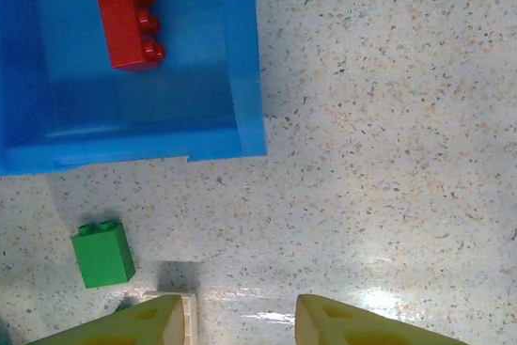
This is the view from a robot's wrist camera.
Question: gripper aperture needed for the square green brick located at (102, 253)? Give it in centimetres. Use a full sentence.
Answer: The width across the square green brick located at (102, 253) works out to 3.6 centimetres.

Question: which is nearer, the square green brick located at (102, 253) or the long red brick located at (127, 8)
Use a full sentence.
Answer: Of the square green brick located at (102, 253) and the long red brick located at (127, 8), the camera is closer to the long red brick.

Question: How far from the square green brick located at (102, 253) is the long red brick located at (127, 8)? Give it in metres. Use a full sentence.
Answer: In the real scene, the long red brick located at (127, 8) and the square green brick located at (102, 253) are separated by 0.153 metres, point to point.

